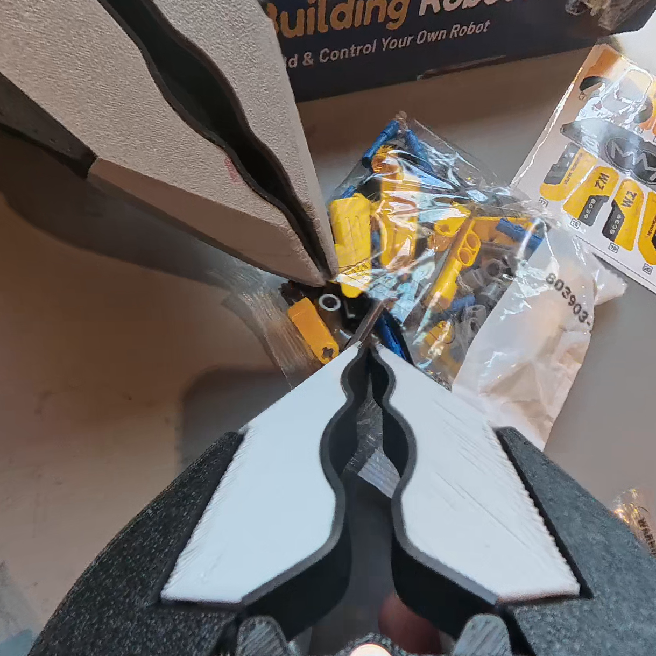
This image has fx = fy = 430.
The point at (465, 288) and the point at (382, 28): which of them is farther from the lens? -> The point at (382, 28)
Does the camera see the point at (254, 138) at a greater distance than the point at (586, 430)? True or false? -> False
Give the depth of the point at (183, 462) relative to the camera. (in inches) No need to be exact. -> Around 6 inches
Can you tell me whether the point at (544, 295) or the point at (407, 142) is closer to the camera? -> The point at (544, 295)
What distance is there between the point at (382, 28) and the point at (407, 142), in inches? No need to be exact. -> Around 2 inches
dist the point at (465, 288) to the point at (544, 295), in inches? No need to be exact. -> Around 1 inch
